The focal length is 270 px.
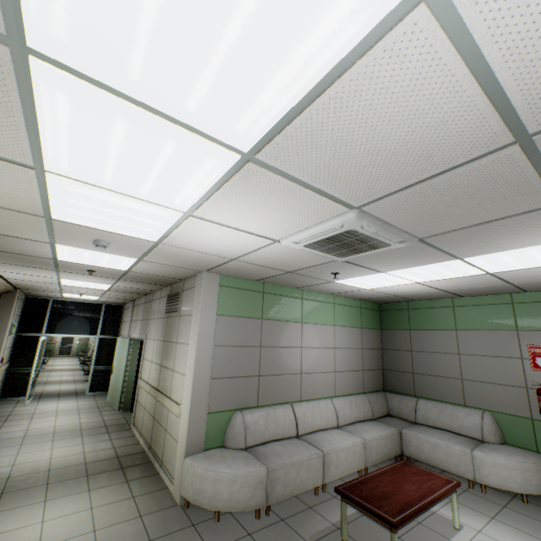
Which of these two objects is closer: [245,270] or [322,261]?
[322,261]

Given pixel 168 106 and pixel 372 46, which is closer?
pixel 372 46

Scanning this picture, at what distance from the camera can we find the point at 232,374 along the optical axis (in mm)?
4500

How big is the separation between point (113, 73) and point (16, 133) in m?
0.83

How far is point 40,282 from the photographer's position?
21.0 feet

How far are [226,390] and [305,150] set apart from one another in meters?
4.00

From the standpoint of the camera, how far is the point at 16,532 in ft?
10.1

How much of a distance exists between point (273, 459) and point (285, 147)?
4080 millimetres

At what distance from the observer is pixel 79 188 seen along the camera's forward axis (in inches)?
79.4

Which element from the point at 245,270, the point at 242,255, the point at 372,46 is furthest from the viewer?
the point at 245,270

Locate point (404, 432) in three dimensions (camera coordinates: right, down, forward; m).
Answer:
(2.68, 3.24, 5.41)

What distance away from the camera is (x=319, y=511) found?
3.69 meters

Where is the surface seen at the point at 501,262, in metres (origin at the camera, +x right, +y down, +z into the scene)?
(2.83, -0.10, 3.31)

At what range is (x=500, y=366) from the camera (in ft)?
16.8

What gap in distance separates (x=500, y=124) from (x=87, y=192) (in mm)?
2596

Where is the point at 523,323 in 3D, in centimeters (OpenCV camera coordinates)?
(464, 97, 496)

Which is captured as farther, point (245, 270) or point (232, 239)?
point (245, 270)

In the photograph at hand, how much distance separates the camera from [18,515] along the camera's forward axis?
3357 millimetres

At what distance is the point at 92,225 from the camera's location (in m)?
2.71

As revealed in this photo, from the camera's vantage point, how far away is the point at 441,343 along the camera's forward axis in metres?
5.98

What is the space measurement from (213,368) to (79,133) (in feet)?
12.1

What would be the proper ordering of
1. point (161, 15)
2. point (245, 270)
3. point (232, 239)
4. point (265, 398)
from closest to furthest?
point (161, 15) → point (232, 239) → point (245, 270) → point (265, 398)

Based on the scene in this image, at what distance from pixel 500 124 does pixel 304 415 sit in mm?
4994
